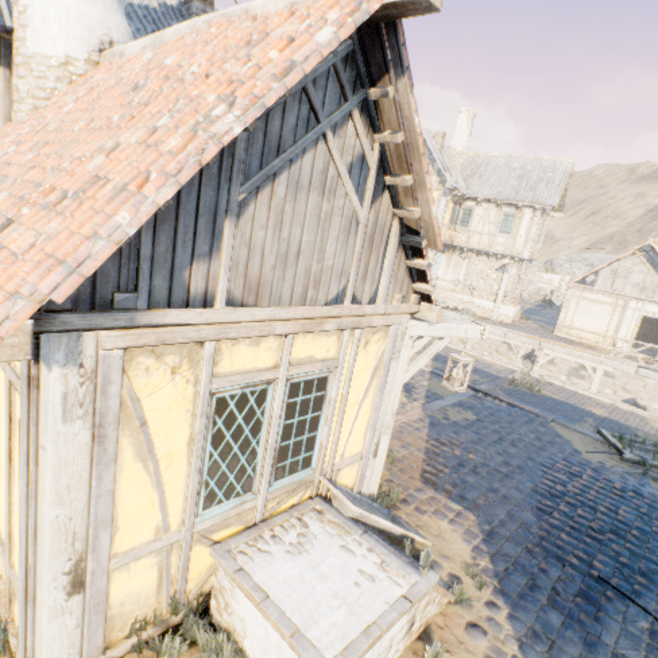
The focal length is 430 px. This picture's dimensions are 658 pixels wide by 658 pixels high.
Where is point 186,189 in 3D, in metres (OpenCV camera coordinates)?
(-1.00, -0.98, 3.02)

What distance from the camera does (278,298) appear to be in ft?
12.9

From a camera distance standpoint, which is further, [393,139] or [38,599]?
[393,139]

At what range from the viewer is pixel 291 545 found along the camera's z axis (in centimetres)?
437

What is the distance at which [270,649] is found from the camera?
3610mm

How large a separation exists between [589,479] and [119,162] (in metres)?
9.62

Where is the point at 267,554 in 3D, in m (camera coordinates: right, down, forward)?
(-0.60, 2.20, 4.19)

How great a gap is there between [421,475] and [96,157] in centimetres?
669

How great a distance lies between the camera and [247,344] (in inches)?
150

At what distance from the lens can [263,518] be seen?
4653mm

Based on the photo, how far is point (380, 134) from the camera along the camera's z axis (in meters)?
4.15

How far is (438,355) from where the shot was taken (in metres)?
15.9

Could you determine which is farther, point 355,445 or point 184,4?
point 184,4

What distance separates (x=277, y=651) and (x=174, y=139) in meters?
4.03

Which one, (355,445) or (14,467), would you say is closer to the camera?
(14,467)

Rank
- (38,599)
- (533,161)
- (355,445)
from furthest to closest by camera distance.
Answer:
(533,161), (355,445), (38,599)

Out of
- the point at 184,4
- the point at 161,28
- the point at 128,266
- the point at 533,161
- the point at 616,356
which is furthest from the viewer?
the point at 533,161

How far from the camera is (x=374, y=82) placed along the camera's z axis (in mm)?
3877

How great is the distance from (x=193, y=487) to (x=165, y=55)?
4.46 meters

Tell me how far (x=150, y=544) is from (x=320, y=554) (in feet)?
5.40

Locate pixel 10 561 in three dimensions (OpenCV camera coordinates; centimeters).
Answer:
(-268, 195, 359)

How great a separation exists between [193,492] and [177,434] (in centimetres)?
64

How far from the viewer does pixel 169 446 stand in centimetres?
351
